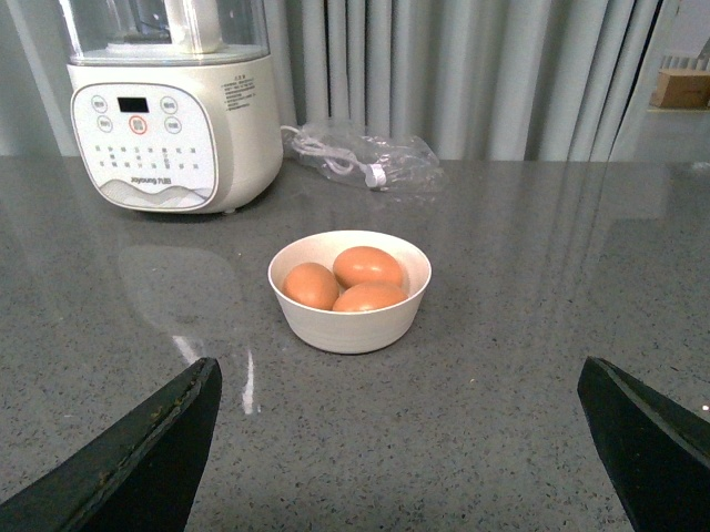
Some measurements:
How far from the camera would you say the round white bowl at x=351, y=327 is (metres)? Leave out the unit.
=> 0.288
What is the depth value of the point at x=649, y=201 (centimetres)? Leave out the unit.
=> 57.5
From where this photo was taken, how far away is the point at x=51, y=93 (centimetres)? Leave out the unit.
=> 69.5
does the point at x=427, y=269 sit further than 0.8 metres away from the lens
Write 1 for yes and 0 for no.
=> 0
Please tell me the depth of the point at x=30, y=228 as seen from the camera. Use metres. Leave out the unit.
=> 0.504
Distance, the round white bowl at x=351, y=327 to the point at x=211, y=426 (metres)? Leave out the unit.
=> 0.193
